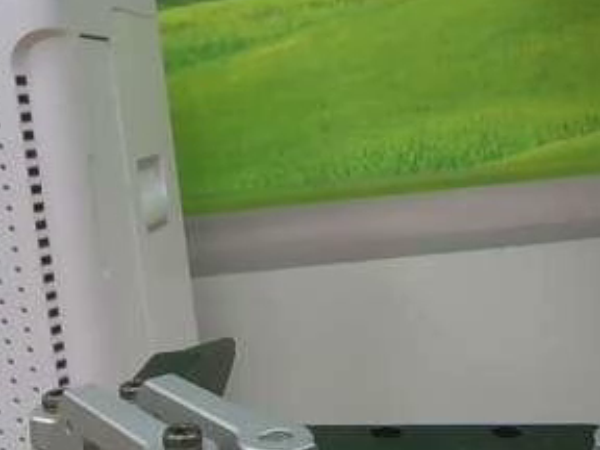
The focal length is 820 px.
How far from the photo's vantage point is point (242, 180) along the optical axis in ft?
3.709

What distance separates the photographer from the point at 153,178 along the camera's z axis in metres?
0.850

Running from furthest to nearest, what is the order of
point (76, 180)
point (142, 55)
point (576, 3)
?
point (576, 3) → point (142, 55) → point (76, 180)

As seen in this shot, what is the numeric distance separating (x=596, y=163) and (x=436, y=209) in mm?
221

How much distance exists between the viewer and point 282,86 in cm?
110.0

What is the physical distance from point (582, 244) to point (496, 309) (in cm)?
14.4

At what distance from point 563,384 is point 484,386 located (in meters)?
0.108

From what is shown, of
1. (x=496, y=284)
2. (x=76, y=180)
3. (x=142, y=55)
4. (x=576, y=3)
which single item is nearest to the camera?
(x=76, y=180)

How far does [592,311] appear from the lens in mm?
1086

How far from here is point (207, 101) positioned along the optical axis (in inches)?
44.06

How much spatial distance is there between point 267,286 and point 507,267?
1.077ft

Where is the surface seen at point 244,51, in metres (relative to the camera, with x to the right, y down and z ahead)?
(-0.073, -0.233, 1.099)

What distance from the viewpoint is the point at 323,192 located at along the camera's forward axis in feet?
3.660

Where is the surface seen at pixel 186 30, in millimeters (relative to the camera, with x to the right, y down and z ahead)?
(-151, -262, 1107)

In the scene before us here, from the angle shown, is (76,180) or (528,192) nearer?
(76,180)

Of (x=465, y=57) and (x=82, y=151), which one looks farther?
(x=465, y=57)

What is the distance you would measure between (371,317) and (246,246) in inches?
7.75

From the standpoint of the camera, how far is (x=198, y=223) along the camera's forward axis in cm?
114.8

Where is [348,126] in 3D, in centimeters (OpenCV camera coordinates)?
(6.7, -13.3, 109.4)

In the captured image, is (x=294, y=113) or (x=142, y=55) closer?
(x=142, y=55)

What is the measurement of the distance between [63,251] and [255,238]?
19.02 inches

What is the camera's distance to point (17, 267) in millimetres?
671

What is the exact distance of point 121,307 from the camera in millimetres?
739
